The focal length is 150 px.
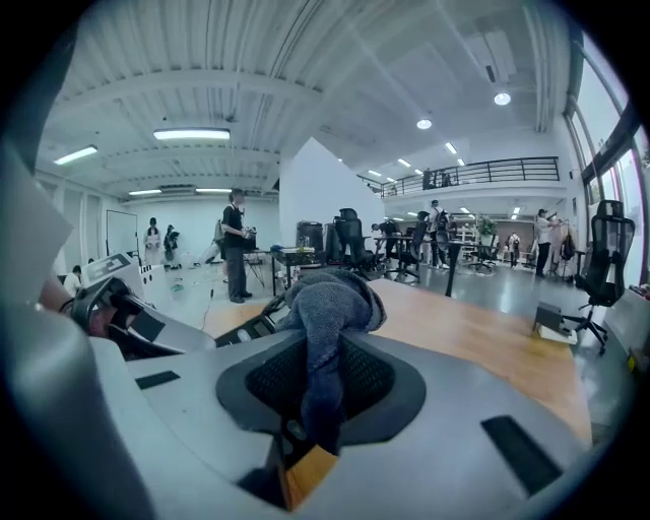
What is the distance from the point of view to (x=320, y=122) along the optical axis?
5.954ft

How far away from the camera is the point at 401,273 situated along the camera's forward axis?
2.709 m

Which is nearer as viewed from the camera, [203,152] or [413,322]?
[413,322]

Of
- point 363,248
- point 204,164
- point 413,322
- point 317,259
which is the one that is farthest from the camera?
point 204,164

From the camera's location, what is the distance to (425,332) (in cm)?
39.7

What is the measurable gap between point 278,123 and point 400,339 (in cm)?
310.0

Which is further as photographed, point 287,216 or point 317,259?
point 287,216

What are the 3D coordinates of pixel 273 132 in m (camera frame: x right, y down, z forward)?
(-0.914, -2.240, 2.245)

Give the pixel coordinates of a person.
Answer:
[235,250]

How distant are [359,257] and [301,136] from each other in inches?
86.46

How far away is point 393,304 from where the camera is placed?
2.023 feet

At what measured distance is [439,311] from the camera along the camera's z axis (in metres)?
0.515

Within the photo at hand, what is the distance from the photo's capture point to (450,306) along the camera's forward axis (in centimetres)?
54.0

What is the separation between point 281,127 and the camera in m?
2.133

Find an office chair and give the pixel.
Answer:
[605, 254]

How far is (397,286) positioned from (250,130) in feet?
10.490

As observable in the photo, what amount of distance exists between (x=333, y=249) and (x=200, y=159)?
393.2cm

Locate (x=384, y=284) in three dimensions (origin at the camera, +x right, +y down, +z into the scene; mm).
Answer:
(361, 170, 879)

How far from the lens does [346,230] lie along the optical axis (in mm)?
2110
